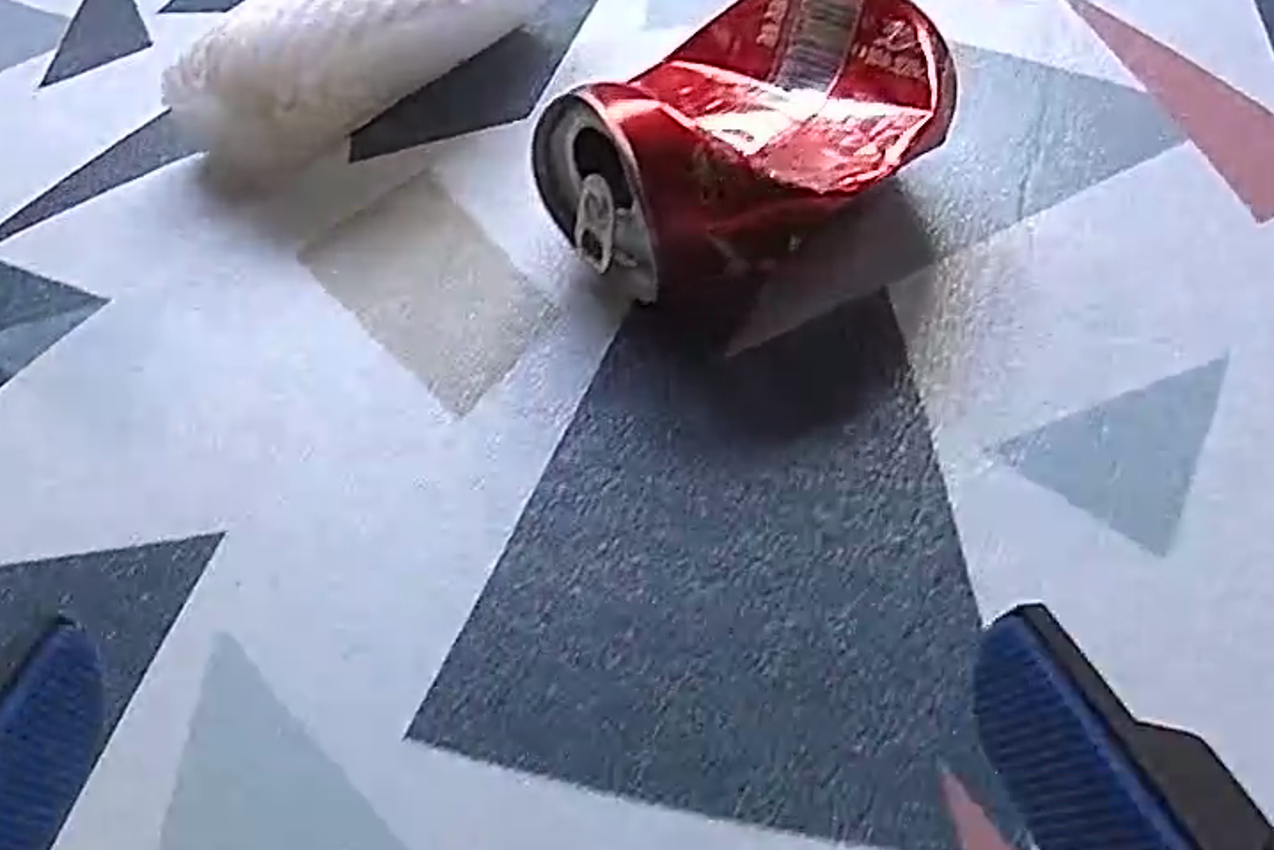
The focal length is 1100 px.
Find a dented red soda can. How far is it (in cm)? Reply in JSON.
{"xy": [694, 173], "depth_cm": 23.3}
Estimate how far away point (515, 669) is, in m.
0.207
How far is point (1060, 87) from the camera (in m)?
0.310
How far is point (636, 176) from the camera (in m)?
0.234
